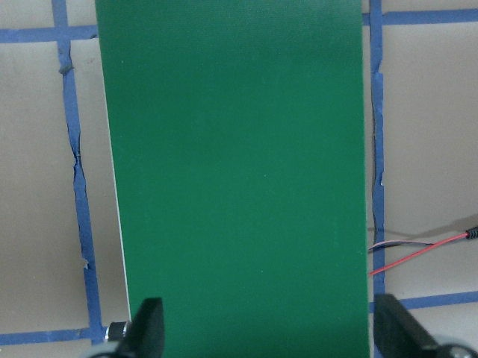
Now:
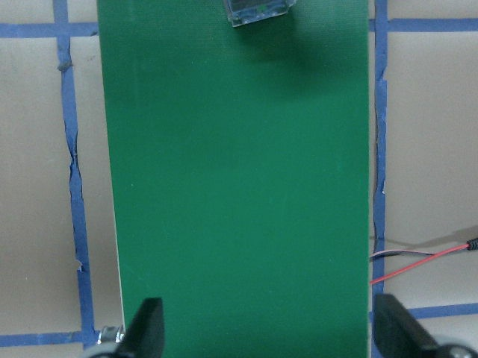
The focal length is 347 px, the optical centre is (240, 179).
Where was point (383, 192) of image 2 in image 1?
[382, 184]
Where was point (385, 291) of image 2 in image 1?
[385, 283]
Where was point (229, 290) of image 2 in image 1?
[232, 283]
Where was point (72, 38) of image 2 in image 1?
[72, 41]
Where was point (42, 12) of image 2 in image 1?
[42, 16]
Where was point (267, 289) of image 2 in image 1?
[269, 280]
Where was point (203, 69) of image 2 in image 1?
[200, 68]
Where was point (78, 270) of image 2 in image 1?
[85, 268]
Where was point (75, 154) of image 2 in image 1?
[78, 154]
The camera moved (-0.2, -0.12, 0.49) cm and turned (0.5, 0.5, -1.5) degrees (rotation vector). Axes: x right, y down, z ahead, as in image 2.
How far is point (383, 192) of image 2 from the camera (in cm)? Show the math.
In image 1: (382, 184)
Lens distortion: small
Without the rotation = (382, 184) rotated by (-0.5, -0.5, 1.5) degrees = (378, 191)
Shift in x = 378 - 383 = -5 px, too small to triangulate
Depth by eye ≈ 27.8 cm
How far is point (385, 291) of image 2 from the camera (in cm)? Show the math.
In image 1: (385, 283)
Lens distortion: small
Without the rotation = (385, 283) rotated by (-0.5, -0.5, 1.5) degrees = (379, 290)
Shift in x = 379 - 385 = -6 px, too small to triangulate
Depth by eye ≈ 28.8 cm
